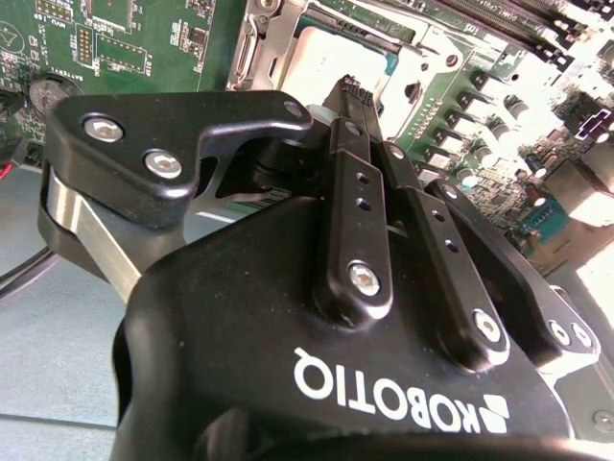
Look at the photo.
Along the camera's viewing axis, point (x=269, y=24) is 5.8 in out.
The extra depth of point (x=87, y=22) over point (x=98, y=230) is 3.3 in.
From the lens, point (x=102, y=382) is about 5.5 in away.
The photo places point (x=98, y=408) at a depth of 5.3 in.
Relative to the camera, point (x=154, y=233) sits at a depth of 2.8 in.
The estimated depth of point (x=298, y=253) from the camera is 2.8 in.
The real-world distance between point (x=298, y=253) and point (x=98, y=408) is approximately 4.4 in.
